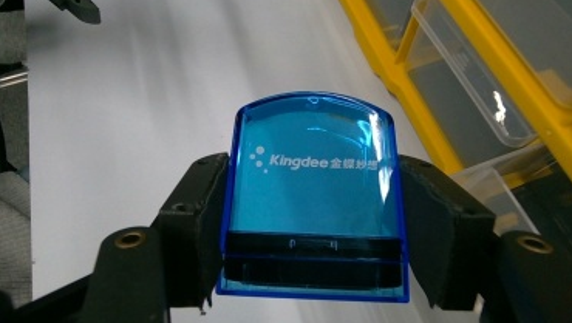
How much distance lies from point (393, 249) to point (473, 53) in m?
0.17

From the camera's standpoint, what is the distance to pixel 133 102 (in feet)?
1.04

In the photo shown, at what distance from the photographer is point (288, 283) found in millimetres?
78

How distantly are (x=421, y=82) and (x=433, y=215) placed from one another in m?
0.23

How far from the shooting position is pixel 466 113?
0.23 metres

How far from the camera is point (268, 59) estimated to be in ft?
1.09

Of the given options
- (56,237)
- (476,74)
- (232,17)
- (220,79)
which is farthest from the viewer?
(232,17)

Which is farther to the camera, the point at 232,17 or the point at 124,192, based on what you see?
the point at 232,17

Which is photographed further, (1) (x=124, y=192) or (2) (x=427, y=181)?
(1) (x=124, y=192)

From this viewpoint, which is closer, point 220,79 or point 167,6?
point 220,79

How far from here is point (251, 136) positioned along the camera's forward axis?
93 millimetres

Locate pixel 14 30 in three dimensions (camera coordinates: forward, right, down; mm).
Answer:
(1005, -846, -410)

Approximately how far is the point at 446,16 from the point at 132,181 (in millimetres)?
267

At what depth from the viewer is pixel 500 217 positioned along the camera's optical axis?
181mm

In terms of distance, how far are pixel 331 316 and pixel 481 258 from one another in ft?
0.63

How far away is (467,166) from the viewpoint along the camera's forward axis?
0.25 meters

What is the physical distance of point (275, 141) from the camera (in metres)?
0.09

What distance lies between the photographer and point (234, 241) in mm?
82

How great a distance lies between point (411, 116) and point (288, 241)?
23.4cm

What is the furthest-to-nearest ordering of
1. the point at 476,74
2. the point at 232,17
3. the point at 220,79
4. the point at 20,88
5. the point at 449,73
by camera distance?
1. the point at 20,88
2. the point at 232,17
3. the point at 220,79
4. the point at 449,73
5. the point at 476,74

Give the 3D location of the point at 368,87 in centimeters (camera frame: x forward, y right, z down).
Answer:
(31.4, 7.7, -6.9)

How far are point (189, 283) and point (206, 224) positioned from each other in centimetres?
1.2

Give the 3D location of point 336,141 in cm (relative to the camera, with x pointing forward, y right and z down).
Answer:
(9.1, 1.3, -0.5)
